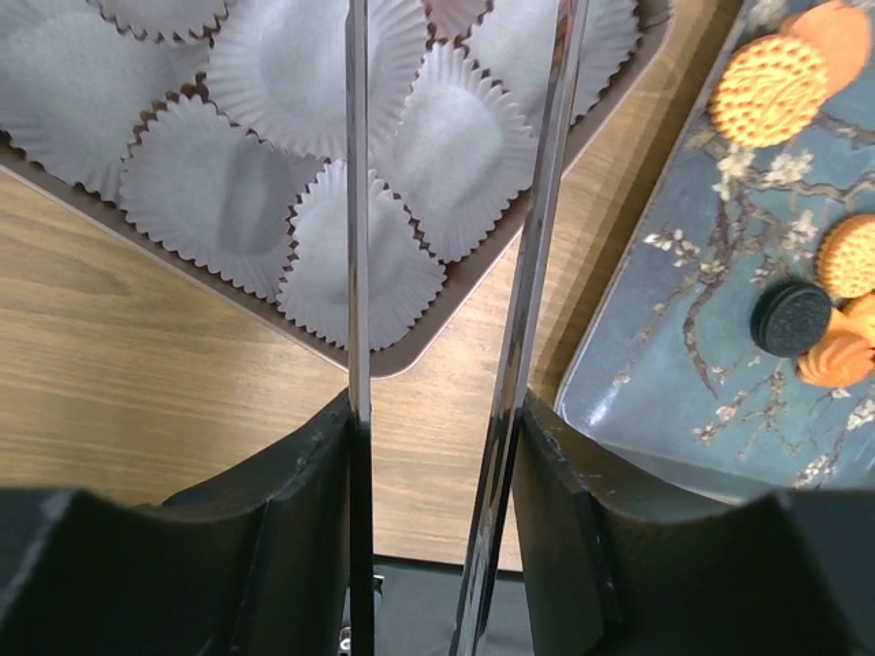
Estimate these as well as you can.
On screen, must the round orange cookie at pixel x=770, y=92 move down or up to reach the blue blossom-patterned tray at pixel x=670, y=383?
Answer:
down
Does the round orange cookie lie to the left of the gripper?
Answer:
no
Would the gripper be described as being to the right of the blue blossom-patterned tray at pixel x=670, y=383?
Answer:
no
